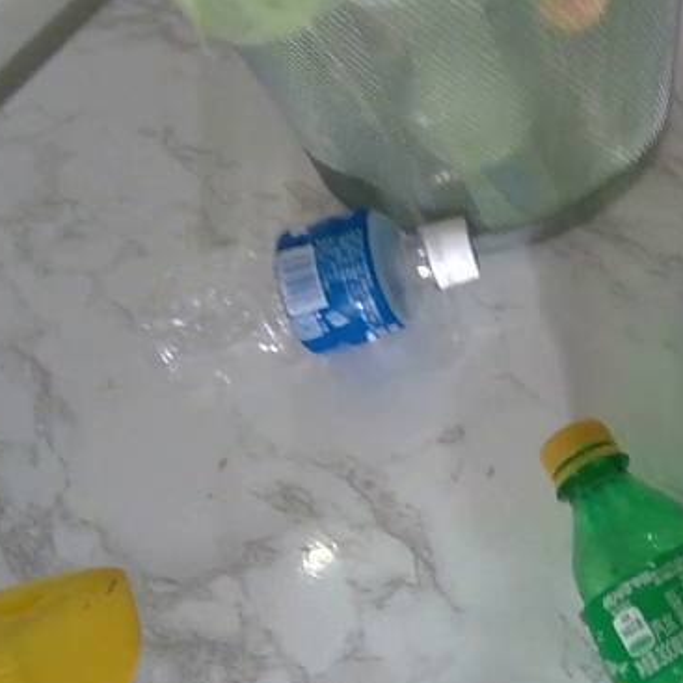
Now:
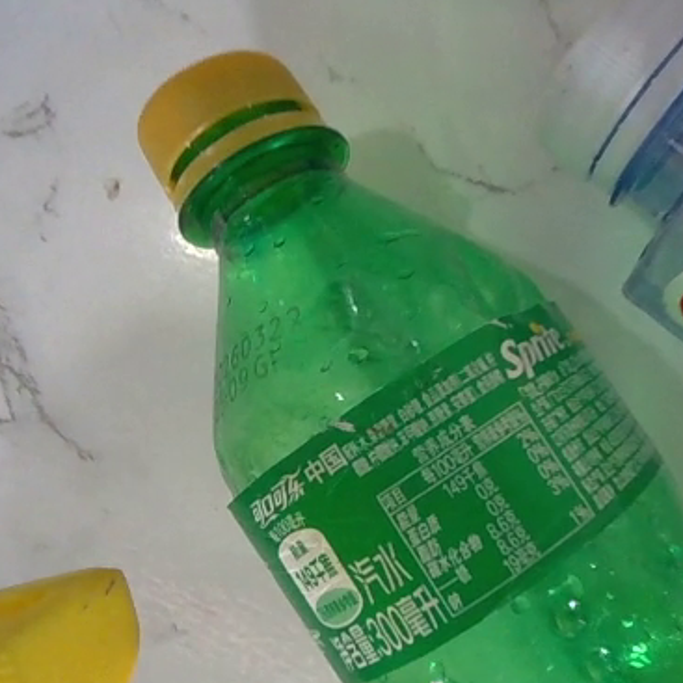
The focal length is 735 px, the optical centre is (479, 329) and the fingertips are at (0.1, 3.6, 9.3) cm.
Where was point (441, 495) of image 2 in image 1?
out of view
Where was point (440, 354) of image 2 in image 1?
out of view
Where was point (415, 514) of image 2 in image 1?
[680, 602]
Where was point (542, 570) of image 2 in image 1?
out of view
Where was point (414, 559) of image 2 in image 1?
[680, 620]
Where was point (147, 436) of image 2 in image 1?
[493, 602]
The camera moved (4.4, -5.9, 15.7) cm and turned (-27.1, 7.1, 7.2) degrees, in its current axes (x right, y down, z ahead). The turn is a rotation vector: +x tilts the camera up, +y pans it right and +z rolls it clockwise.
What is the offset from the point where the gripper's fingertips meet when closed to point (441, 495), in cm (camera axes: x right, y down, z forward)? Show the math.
In image 1: out of view, so can't triangulate
Depth ≈ 9.1 cm
Right of the camera = (x - centre x) × depth / focal length = (441 - 479) × 9.1 / 735 = -0.5 cm
Down from the camera = (y - centre y) × depth / focal length = (495 - 329) × 9.1 / 735 = 2.1 cm
Offset = (right, down, depth) - fingertips = (-0.5, 2.1, 9.1) - (0.1, 3.6, 9.3) = (-0.6, -1.5, -0.2) cm
Would the fingertips close on that exact spot? maybe
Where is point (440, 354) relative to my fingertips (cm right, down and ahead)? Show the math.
In image 1: out of view, so can't triangulate
Depth ≈ 9.4 cm
Right of the camera = (x - centre x) × depth / focal length = (440 - 479) × 9.4 / 735 = -0.5 cm
Down from the camera = (y - centre y) × depth / focal length = (354 - 329) × 9.4 / 735 = 0.3 cm
Offset = (right, down, depth) - fingertips = (-0.5, 0.3, 9.4) - (0.1, 3.6, 9.3) = (-0.6, -3.3, 0.1) cm
Would the fingertips close on that exact spot? no
